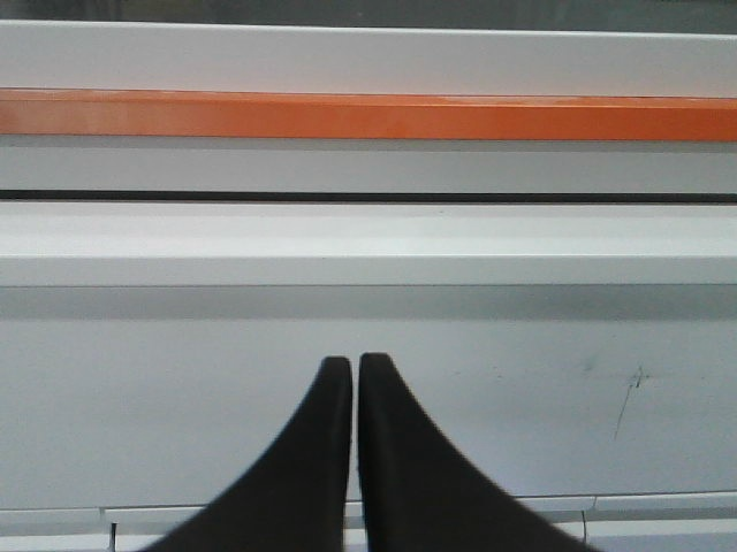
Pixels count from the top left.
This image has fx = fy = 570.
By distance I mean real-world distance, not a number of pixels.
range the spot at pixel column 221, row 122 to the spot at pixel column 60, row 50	98 millimeters
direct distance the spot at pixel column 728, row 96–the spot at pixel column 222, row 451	393 millimeters
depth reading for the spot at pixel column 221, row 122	321 millimeters
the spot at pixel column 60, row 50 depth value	320 millimeters
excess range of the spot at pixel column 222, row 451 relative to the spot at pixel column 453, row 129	52 millimeters
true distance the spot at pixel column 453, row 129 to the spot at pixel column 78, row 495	355 millimeters
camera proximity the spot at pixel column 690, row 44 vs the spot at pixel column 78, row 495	The spot at pixel column 690, row 44
